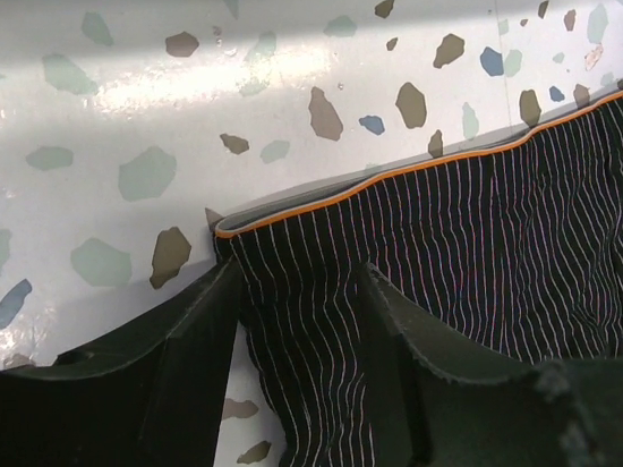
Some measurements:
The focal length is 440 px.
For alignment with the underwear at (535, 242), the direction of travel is right.
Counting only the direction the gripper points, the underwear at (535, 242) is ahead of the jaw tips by 47 millimetres.
